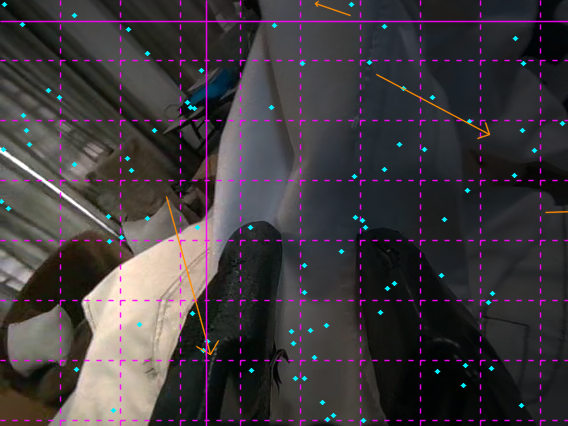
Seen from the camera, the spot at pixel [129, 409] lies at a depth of 266 millimetres.
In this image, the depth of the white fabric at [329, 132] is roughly 90 millimetres.
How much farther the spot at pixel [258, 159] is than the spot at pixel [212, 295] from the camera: 37 millimetres.
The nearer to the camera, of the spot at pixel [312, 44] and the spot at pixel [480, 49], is the spot at pixel [312, 44].
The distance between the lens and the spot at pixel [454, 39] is 136 millimetres.
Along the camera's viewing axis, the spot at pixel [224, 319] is 64 millimetres out.
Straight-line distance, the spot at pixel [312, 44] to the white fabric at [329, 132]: 23 millimetres.
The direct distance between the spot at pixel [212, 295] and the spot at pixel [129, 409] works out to 255 millimetres.
